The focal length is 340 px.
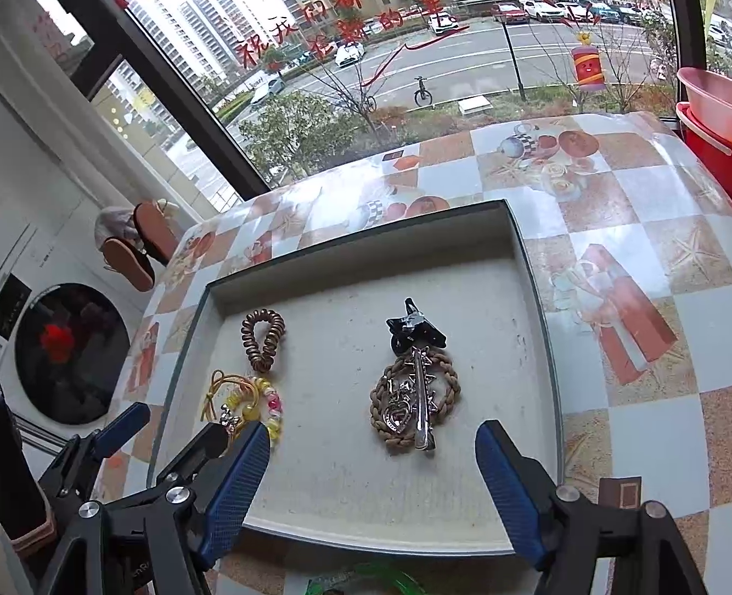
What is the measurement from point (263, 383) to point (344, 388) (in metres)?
0.066

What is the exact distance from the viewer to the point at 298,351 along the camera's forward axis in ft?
0.838

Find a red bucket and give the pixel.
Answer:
[721, 151]

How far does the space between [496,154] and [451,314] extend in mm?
197

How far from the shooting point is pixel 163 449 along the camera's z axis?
228mm

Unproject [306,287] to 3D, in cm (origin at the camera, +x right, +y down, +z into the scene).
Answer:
(-5.2, -1.0, 29.1)

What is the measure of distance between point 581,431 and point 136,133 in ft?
5.044

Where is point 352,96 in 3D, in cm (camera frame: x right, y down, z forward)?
(-4.7, -66.5, 97.3)

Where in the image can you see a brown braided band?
[397,398]

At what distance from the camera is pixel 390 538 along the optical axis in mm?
149

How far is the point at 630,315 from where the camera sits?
16.0 centimetres

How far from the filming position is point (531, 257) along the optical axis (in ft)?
0.723

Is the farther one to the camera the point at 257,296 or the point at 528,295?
the point at 257,296

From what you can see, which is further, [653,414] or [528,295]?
[528,295]

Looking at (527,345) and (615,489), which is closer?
(615,489)

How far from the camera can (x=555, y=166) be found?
258 millimetres

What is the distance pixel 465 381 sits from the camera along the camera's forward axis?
0.187 meters

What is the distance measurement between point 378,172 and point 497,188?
146 mm

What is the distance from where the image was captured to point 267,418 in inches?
8.99

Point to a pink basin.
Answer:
[726, 101]

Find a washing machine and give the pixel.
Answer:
(73, 354)
